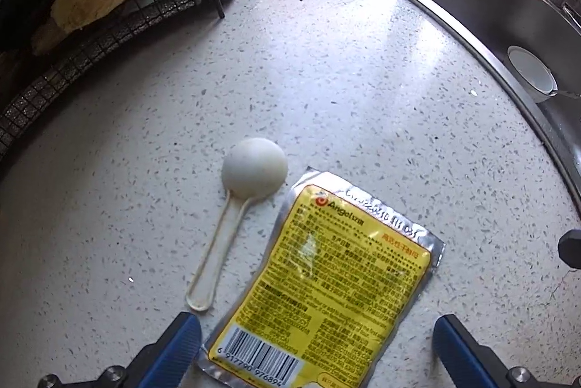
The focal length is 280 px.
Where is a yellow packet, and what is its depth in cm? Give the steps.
Pixel: (344, 268)
Endpoints: (259, 267), (389, 342)
Span in pixels = sqrt((389 - 259)^2 + (342 - 267)^2) = 150 px
Real span: about 5.9 cm
Depth = focal length * real span / span in pixels = 280 * 5.9 / 150 = 11.0 cm
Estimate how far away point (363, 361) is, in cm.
9.7
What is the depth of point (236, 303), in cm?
10.4
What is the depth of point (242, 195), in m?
0.112
